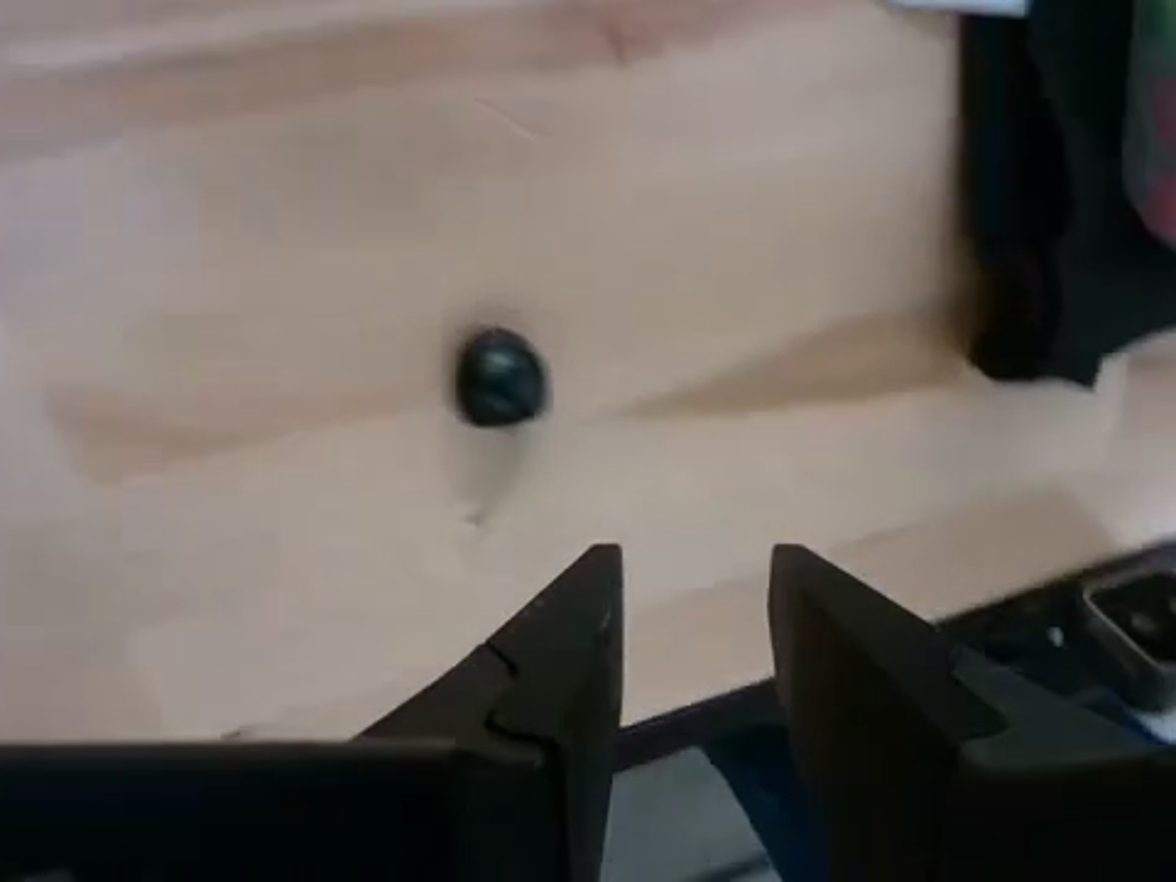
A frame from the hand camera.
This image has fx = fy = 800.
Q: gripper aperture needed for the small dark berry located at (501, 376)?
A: 23 millimeters
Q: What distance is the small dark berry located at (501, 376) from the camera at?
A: 192 millimeters
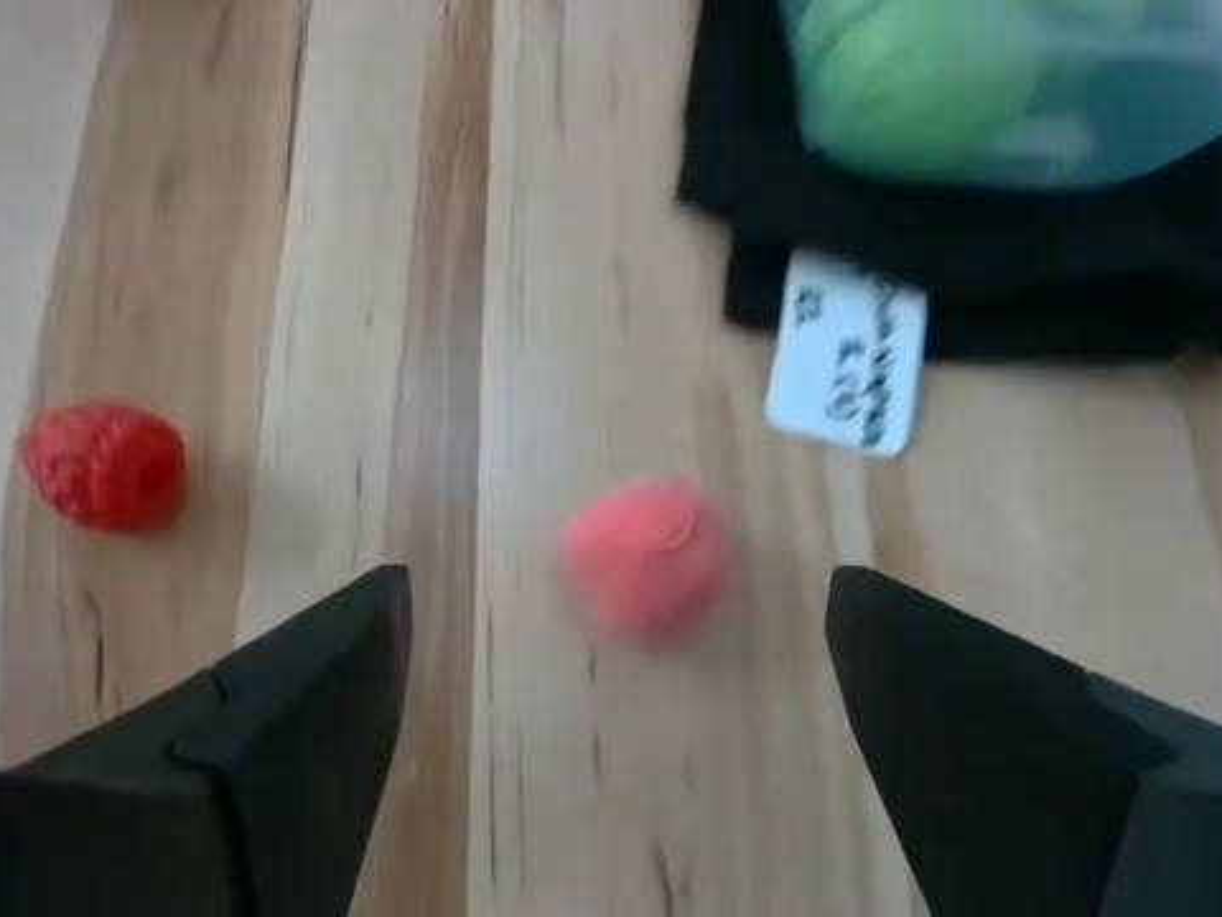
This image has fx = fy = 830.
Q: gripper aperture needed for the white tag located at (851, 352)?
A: 36 millimeters
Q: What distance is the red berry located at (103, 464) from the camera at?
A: 139 millimeters
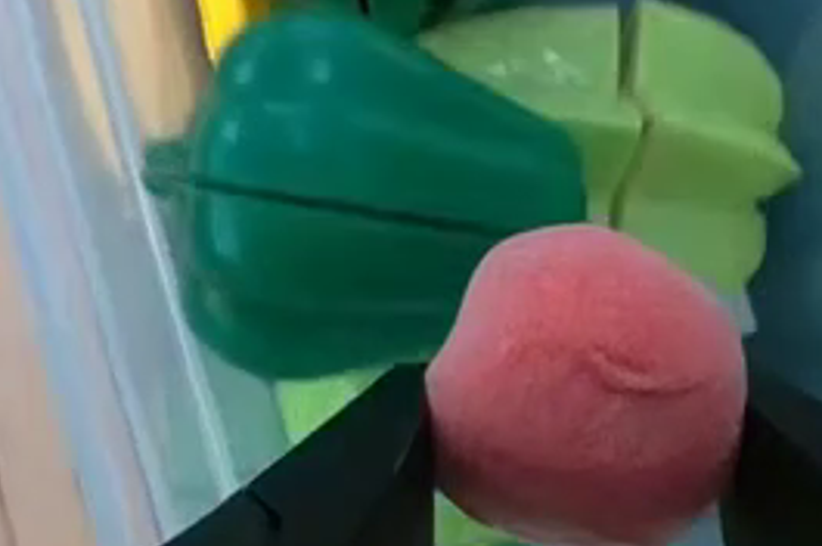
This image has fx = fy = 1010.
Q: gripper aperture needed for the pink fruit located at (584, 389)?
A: 29 millimeters
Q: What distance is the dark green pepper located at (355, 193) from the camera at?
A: 121 millimeters
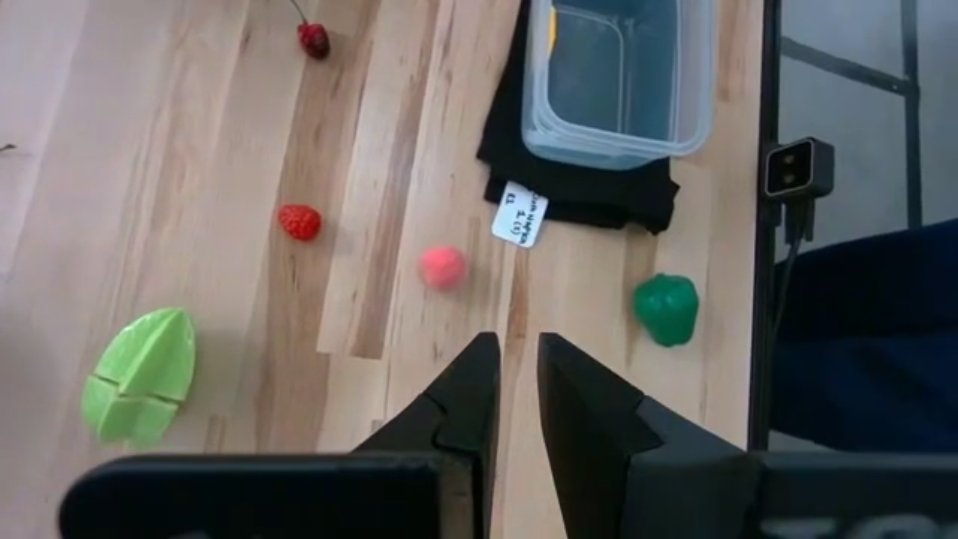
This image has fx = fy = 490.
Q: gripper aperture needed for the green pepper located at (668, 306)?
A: 47 millimeters
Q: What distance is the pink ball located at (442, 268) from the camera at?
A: 333 millimeters
